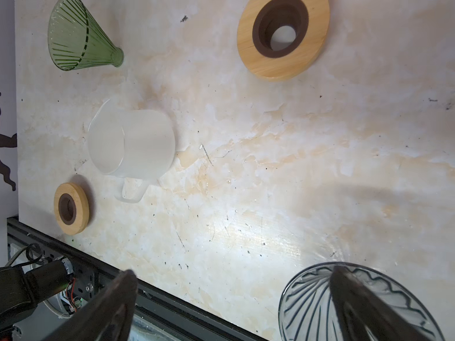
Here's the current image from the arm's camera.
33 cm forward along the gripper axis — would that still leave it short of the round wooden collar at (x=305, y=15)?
no

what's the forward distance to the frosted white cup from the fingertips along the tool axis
The approach depth from the fingertips to the frosted white cup is about 18 cm.

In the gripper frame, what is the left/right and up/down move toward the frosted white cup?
In the wrist camera view, aligning the jaws with the frosted white cup takes a move of 13 cm to the left and 0 cm up.

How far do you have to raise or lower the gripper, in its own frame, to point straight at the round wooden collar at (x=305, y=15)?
The up/down move of the end effector in its own frame that lines it up with the round wooden collar at (x=305, y=15) is 13 cm up.

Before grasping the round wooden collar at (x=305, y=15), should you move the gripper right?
yes

